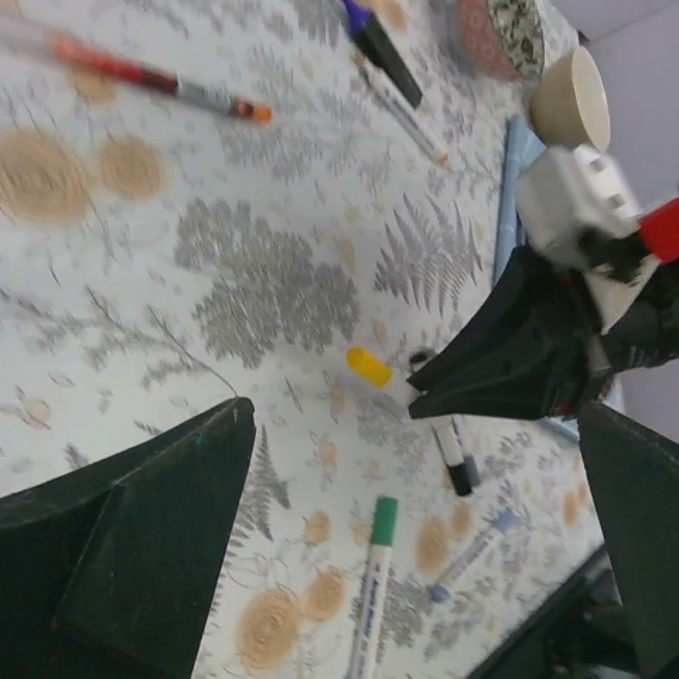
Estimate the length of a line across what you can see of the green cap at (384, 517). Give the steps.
Physical size ≈ 3.1 cm
Edge pixels: (381, 545), (388, 496)
Size in the image = √((388 - 381)² + (545 - 496)²) = 49 px
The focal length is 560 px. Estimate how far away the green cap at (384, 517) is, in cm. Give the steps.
Distance = focal length · physical size / size in the image = 560 · 3.1 / 49 = 35.4 cm
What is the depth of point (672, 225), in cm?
19.3
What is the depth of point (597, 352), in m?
0.25
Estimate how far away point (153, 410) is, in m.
0.25
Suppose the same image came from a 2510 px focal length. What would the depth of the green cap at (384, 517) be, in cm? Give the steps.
Distance = focal length · physical size / size in the image = 2510 · 3.1 / 49 = 158.8 cm
